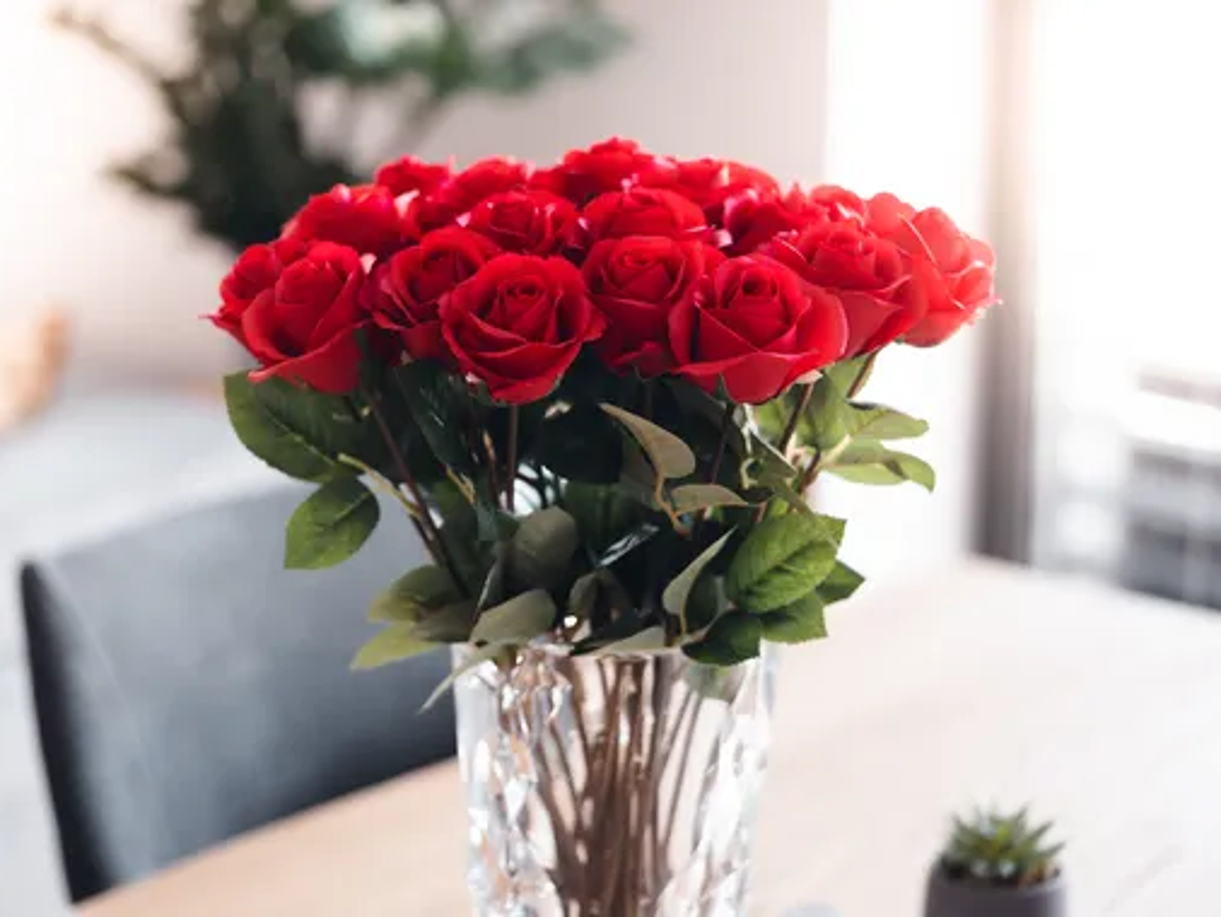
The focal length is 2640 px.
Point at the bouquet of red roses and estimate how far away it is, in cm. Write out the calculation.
Location: (587, 394)
Edges: (232, 401), (992, 300)
Apparent size = √((992 − 232)² + (401 − 300)²) = 767 px
True size ≈ 29.1 cm
Depth = focal length × true size ÷ apparent size = 2640 × 29.1 ÷ 767 = 100.2 cm
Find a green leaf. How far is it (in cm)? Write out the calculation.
Location: (295, 428)
Edges: (225, 394), (372, 459)
Apparent size = √((372 − 225)² + (459 − 394)²) = 161 px
True size ≈ 6.3 cm
Depth = focal length × true size ÷ apparent size = 2640 × 6.3 ÷ 161 = 103.3 cm
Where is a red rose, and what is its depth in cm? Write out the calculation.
Location: (756, 329)
Edges: (672, 341), (845, 319)
Apparent size = √((845 − 672)² + (341 − 319)²) = 174 px
True size ≈ 6.2 cm
Depth = focal length × true size ÷ apparent size = 2640 × 6.2 ÷ 174 = 94.1 cm
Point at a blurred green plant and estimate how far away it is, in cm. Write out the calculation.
Location: (1000, 850)
Edges: (947, 848), (1060, 853)
Apparent size = √((1060 − 947)² + (853 − 848)²) = 113 px
True size ≈ 4.6 cm
Depth = focal length × true size ÷ apparent size = 2640 × 4.6 ÷ 113 = 107.5 cm
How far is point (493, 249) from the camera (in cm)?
97.4
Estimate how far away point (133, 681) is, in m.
1.38
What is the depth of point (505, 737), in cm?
104.9
